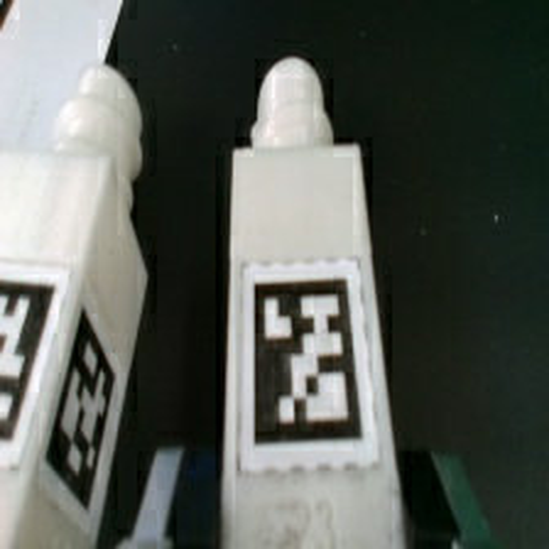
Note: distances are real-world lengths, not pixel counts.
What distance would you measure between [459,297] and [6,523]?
0.114 m

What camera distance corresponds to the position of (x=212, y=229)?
126 millimetres

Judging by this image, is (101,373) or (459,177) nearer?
(101,373)

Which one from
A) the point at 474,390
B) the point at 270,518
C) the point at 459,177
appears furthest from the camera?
the point at 459,177

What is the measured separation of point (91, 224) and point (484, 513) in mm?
102

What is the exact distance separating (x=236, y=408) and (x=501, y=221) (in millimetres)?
98

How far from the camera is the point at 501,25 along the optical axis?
0.508ft

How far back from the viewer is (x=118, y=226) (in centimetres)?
10.0

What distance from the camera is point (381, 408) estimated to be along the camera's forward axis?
0.067m

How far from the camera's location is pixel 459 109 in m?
0.140

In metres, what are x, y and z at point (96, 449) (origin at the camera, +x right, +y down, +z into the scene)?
(-0.044, 0.025, 0.095)

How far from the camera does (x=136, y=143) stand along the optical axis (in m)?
0.117

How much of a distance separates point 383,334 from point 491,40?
0.091 m

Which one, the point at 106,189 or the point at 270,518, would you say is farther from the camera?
the point at 106,189

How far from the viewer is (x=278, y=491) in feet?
0.206

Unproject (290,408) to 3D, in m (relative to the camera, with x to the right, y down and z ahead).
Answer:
(0.002, 0.013, 0.067)

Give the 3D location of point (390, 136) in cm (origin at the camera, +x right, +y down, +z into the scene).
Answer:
(4.0, -2.7, 13.7)

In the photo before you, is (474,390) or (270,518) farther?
(474,390)

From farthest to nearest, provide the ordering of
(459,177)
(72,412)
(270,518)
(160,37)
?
(160,37)
(459,177)
(72,412)
(270,518)

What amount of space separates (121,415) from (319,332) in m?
0.063

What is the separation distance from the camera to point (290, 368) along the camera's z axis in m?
0.070

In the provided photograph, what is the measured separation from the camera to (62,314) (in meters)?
0.083

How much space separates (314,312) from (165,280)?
63 millimetres
